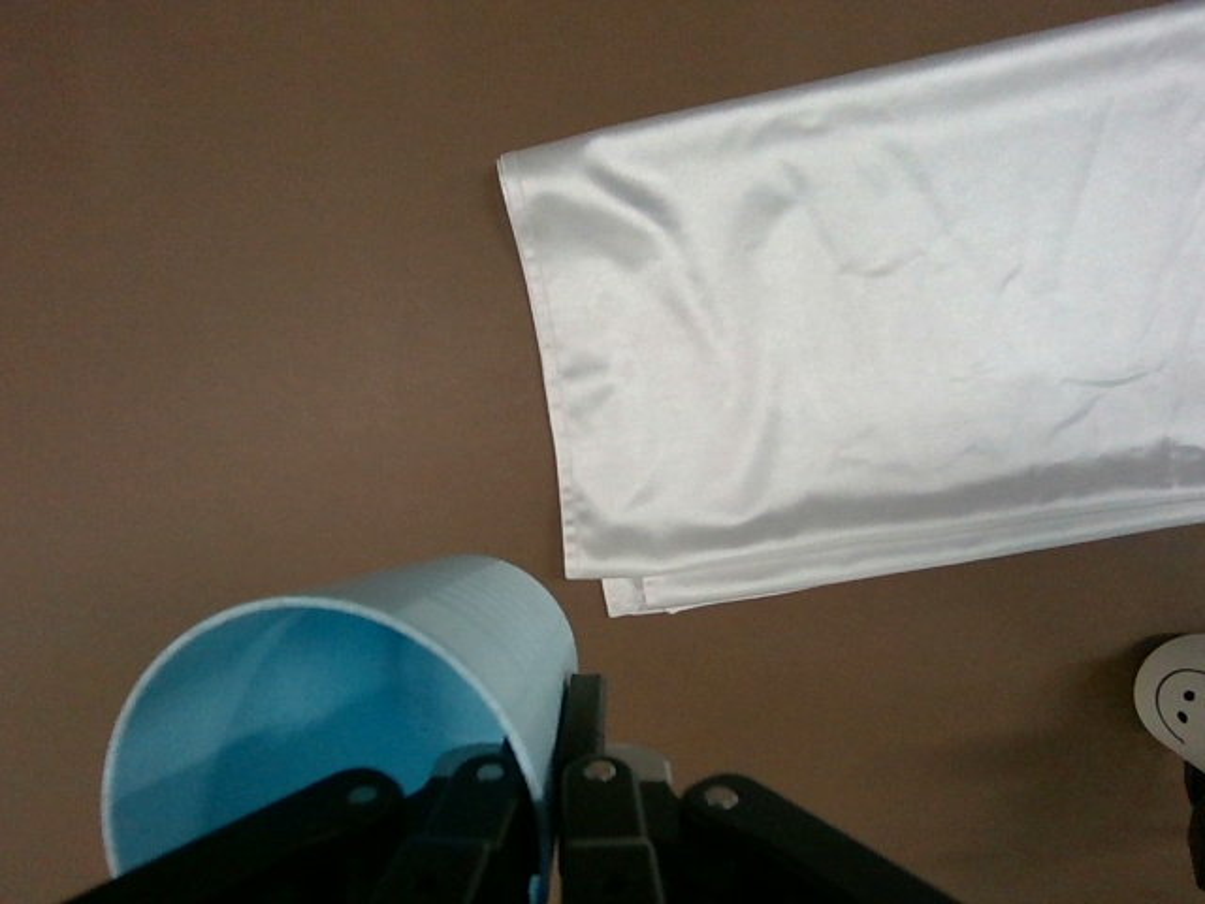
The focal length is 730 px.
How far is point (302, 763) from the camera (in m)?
0.163
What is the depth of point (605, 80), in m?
0.523
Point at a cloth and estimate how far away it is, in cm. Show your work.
Position in the image: (872, 324)
Opposite edges: (849, 79), (932, 565)
Size in the image = √((932 − 849)² + (565 − 79)²) = 493 px
Actual size ≈ 34.9 cm
Depth = focal length × actual size ÷ size in the image = 730 × 34.9 ÷ 493 = 51.7 cm
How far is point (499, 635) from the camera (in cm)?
13.4
